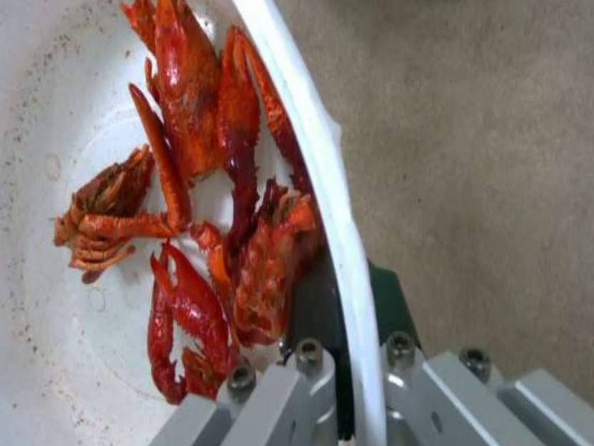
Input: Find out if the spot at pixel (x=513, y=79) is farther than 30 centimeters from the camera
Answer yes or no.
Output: Yes.
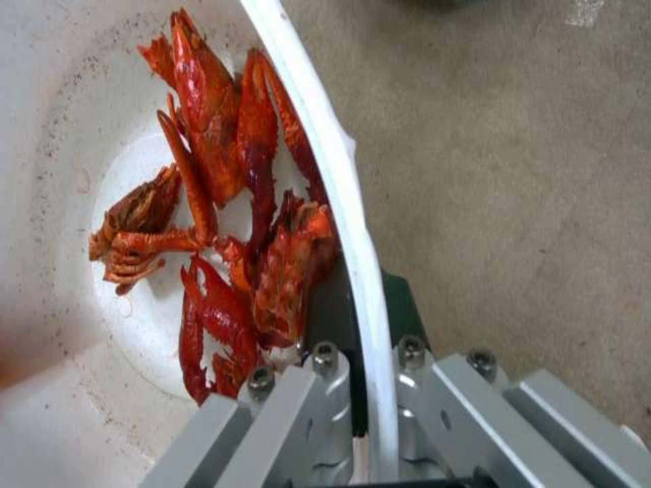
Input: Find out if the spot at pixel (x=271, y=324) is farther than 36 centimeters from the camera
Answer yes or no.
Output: No.
